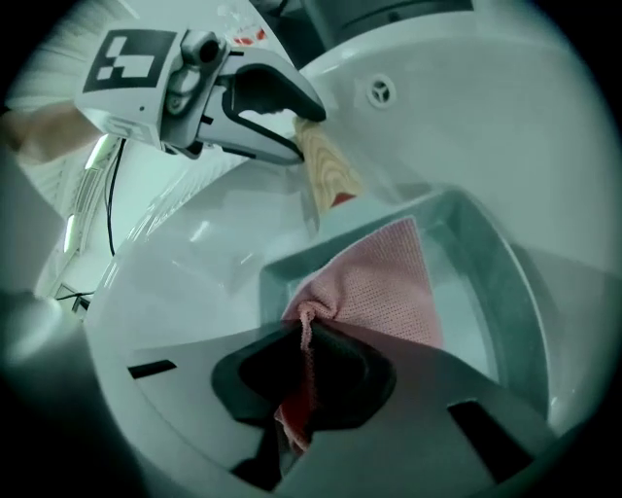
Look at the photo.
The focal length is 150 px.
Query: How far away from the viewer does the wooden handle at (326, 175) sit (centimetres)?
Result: Roughly 10.5 centimetres
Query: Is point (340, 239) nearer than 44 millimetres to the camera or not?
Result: Nope
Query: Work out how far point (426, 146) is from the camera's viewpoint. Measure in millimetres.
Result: Roughly 75 millimetres
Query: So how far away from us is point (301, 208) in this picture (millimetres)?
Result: Roughly 187 millimetres
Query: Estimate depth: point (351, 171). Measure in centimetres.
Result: Roughly 10.1 centimetres
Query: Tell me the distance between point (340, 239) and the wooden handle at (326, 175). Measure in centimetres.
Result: Roughly 5.1 centimetres
